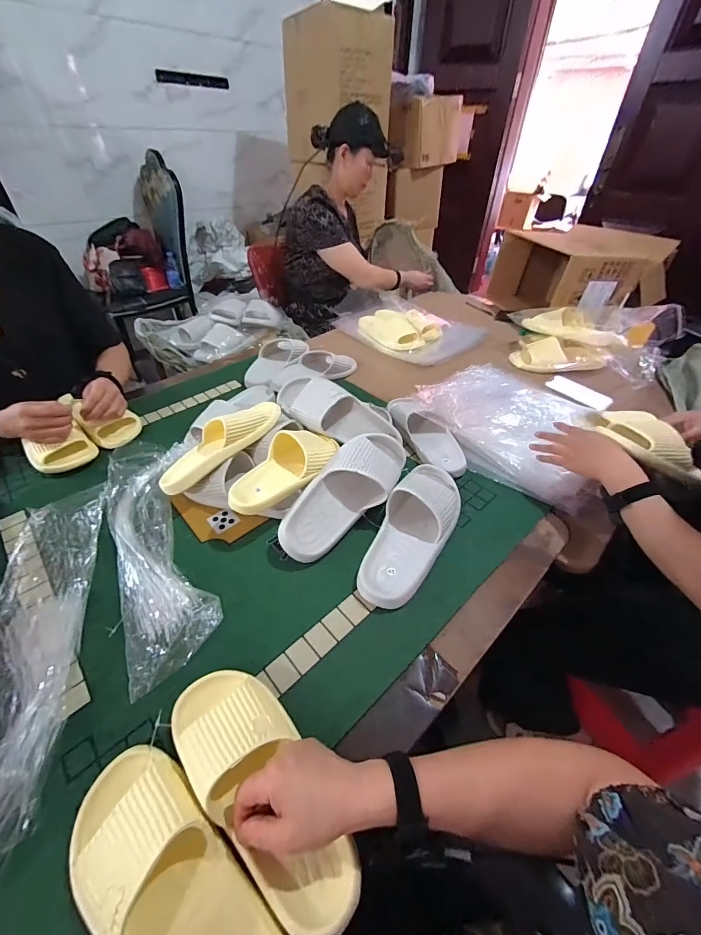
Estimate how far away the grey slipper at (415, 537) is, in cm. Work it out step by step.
Edge pixels: (443, 470), (374, 607)
Real size across the line of sight: about 25.4 cm
Size in the image = sqrt((443 - 374)^2 + (607 - 470)^2) = 153 px
Focal length: about 360 px
Distance from the camera = focal length * real size / size in the image = 360 * 25.4 / 153 = 59.8 cm
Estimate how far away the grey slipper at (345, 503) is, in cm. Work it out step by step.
Edge pixels: (394, 439), (291, 559)
Real size across the line of sight: about 27.6 cm
Size in the image = sqrt((394 - 291)^2 + (559 - 439)^2) = 158 px
Distance from the camera = focal length * real size / size in the image = 360 * 27.6 / 158 = 62.9 cm
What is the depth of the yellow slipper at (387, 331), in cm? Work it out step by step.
Edge pixels: (364, 315), (423, 345)
Real size across the line of sight: about 21.2 cm
Size in the image = sqrt((423 - 364)^2 + (345 - 315)^2) = 66 px
Distance from the camera = focal length * real size / size in the image = 360 * 21.2 / 66 = 115.6 cm
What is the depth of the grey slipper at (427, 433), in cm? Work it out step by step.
Edge pixels: (399, 399), (458, 478)
Real size across the line of sight: about 21.2 cm
Size in the image = sqrt((458 - 399)^2 + (478 - 399)^2) = 99 px
Distance from the camera = focal length * real size / size in the image = 360 * 21.2 / 99 = 77.1 cm
